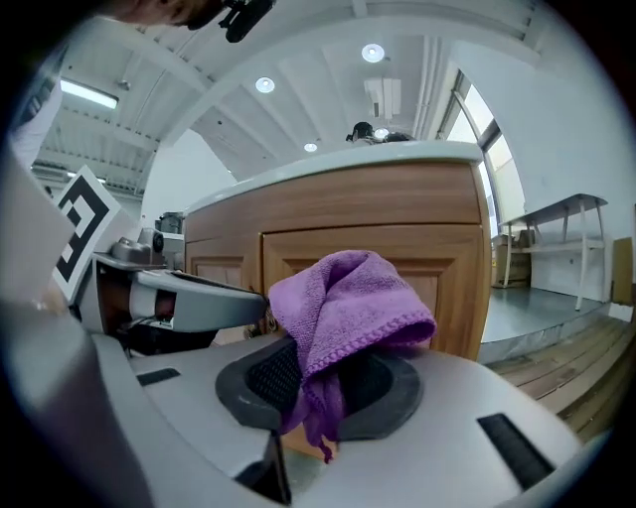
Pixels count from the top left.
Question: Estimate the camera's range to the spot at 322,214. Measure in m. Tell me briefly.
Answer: That's 0.175 metres.

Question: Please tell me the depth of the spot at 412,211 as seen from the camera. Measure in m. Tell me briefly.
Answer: Estimated at 0.140 metres.

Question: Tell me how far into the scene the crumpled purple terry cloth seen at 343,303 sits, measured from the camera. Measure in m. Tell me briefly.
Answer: Roughly 0.089 metres.

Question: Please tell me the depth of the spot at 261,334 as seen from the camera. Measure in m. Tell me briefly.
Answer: The spot at 261,334 sits about 0.204 metres away.

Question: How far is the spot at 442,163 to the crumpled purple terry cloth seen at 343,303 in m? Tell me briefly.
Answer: Roughly 0.186 metres.

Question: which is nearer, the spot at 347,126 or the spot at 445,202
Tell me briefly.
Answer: It looks like the spot at 445,202 is nearer.

